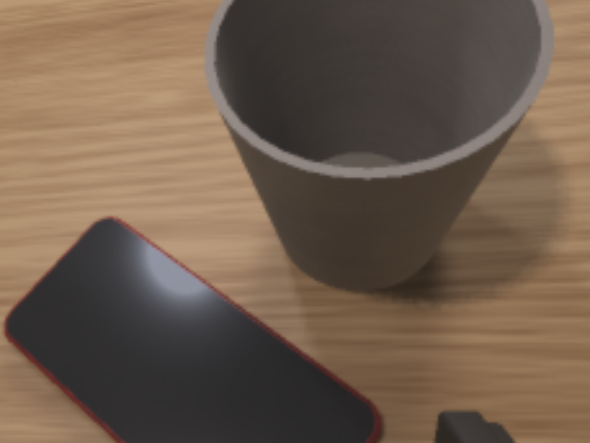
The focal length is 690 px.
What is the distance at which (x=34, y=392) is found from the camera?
25.9 cm

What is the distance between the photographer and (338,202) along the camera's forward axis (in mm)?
194

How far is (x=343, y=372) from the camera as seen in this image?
259mm

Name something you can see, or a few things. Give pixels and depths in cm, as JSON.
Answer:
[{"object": "cup", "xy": [374, 88], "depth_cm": 27.2}, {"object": "phone", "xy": [194, 390], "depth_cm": 24.9}]

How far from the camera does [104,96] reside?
33.0cm
